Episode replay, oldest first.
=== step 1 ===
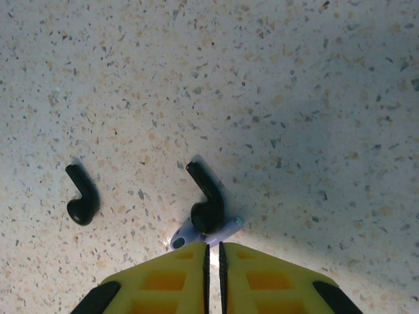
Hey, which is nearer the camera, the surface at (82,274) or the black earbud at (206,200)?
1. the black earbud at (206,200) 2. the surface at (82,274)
1
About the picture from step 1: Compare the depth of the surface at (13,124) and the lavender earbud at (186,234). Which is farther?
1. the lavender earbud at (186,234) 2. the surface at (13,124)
2
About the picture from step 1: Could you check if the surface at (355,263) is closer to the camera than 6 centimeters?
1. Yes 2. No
2
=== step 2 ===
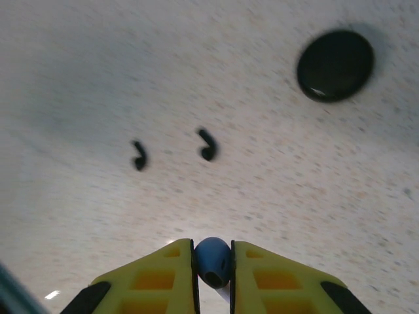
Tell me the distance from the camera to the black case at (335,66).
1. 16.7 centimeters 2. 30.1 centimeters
1
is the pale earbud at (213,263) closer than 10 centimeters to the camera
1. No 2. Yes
2
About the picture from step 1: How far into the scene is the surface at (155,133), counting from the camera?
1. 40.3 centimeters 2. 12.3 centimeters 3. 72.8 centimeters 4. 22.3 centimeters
2
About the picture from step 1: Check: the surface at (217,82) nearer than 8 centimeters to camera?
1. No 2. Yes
1
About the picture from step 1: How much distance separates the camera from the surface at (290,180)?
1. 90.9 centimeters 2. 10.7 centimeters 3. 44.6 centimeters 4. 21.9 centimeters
2
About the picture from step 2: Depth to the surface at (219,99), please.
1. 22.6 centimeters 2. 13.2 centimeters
1
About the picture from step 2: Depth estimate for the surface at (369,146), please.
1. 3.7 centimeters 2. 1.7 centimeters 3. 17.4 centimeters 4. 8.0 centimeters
3
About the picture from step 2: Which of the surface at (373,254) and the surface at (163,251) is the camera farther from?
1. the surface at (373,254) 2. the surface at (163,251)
1
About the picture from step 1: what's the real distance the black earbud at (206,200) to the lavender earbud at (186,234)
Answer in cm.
1.8 centimeters.
